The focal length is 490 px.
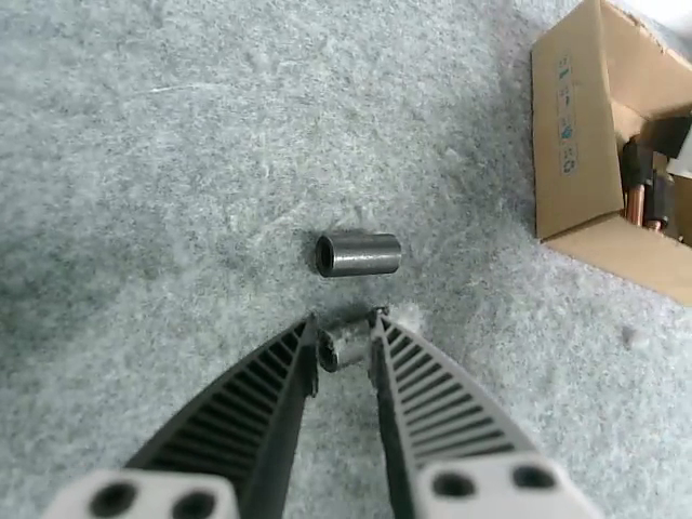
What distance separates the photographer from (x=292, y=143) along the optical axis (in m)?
0.222

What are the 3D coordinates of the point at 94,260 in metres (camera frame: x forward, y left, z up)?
(0.168, 0.087, 0.000)

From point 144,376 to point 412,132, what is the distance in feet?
0.583

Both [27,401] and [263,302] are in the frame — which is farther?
[263,302]

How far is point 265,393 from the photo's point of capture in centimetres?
10.2

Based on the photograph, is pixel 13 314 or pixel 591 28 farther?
pixel 591 28

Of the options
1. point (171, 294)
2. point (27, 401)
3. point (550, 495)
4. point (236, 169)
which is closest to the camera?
point (550, 495)

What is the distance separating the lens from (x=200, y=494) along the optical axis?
0.073 meters

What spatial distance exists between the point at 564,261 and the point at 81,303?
0.827 ft

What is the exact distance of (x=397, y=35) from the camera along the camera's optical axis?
27.9 cm

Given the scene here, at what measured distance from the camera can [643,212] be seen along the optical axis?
13.08 inches

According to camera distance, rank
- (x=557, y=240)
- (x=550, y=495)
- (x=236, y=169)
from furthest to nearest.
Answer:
(x=557, y=240)
(x=236, y=169)
(x=550, y=495)

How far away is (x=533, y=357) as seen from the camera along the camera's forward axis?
0.255m

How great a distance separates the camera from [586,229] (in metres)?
0.259

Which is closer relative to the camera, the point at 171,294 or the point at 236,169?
the point at 171,294

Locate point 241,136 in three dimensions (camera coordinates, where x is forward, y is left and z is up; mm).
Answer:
(211, 45, 53)

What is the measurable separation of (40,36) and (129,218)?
78 mm

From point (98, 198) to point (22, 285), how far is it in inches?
1.52

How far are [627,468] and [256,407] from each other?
0.252 metres

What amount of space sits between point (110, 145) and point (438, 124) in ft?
0.555

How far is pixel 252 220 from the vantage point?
0.661ft

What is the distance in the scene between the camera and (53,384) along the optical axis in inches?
6.01

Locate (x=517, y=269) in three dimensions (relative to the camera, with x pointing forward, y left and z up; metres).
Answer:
(0.268, -0.094, -0.006)
